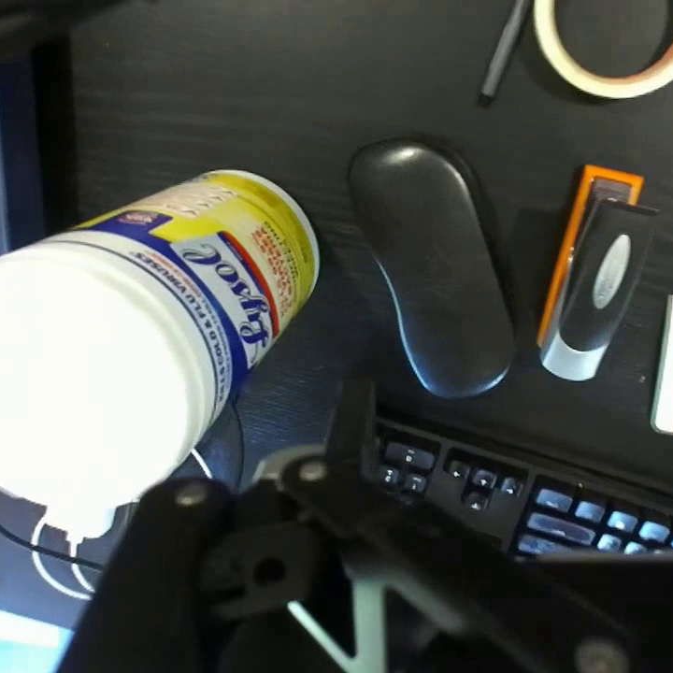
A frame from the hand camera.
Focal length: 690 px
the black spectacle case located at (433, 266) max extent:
6 inches
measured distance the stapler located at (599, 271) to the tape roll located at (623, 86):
4 inches
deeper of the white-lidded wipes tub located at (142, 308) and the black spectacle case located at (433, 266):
The black spectacle case
